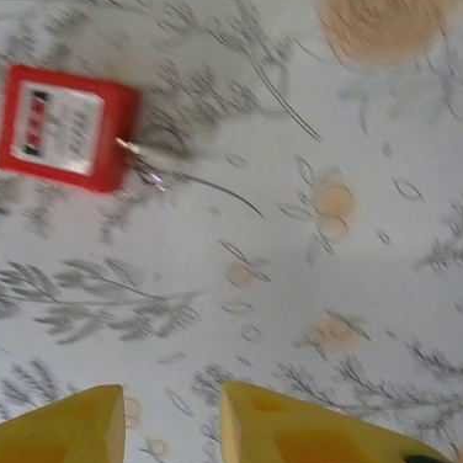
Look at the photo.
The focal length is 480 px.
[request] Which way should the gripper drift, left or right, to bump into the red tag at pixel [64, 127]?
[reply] left
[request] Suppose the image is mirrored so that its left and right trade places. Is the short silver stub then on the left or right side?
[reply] right
